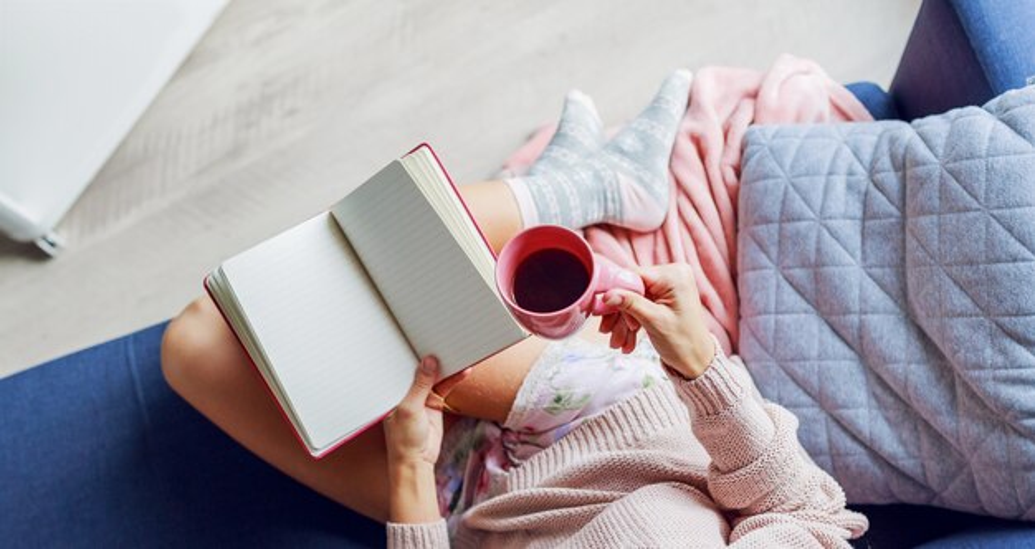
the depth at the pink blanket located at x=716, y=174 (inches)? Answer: 56.3 in
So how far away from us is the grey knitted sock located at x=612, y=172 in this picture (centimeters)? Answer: 142.2 cm
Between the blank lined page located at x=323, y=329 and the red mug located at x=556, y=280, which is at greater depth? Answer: The blank lined page
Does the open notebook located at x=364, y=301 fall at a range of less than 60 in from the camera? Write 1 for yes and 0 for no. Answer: 1
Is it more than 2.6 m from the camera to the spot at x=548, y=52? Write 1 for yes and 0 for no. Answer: 0
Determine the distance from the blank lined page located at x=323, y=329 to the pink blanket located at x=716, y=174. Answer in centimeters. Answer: 51.1 cm
